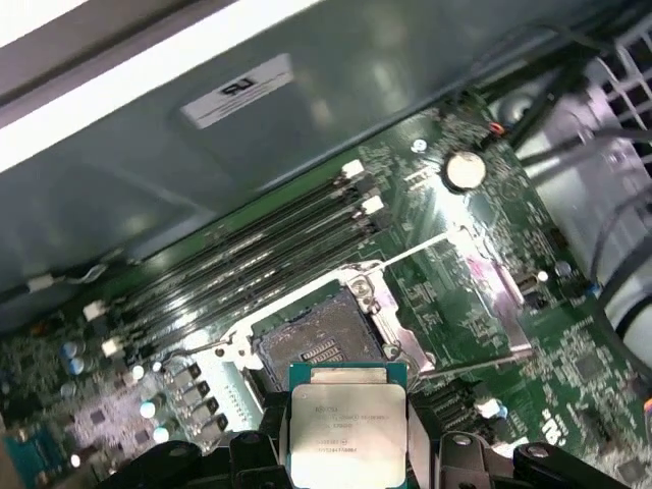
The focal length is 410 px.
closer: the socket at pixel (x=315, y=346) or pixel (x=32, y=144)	Pixel (x=32, y=144)
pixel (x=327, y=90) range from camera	13.5 centimeters
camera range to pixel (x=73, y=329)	21.7 centimeters
